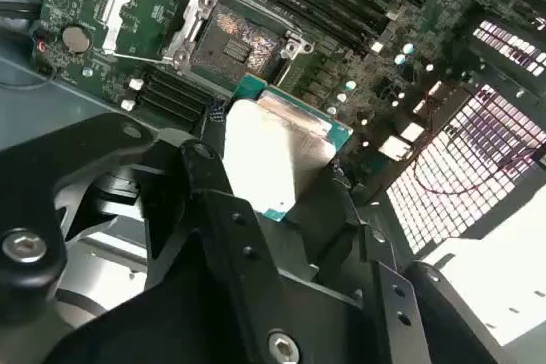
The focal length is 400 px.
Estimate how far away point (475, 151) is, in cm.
26.6
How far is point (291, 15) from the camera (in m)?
0.292
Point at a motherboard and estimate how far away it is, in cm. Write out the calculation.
Pixel: (155, 25)
Endpoints: (34, 35), (455, 35)
Apparent span = 455 - 34 = 421 px
Actual span ≈ 31.6 cm
Distance = focal length · actual span / apparent span = 400 · 31.6 / 421 = 30.0 cm
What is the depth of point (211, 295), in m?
0.074
